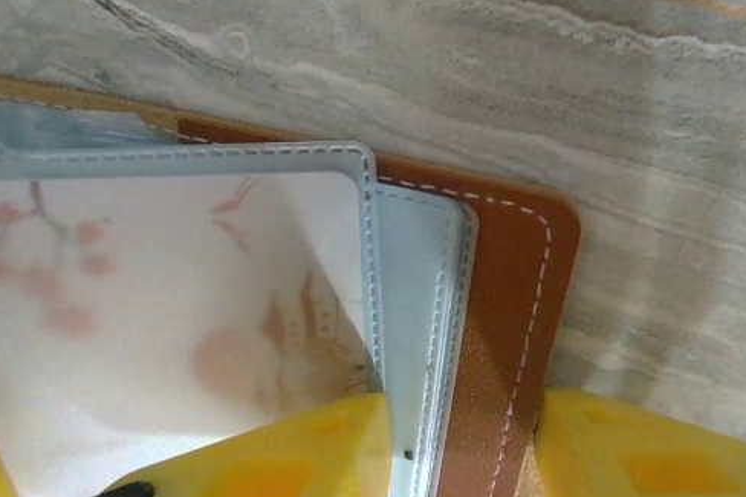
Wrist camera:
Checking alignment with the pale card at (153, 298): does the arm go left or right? left
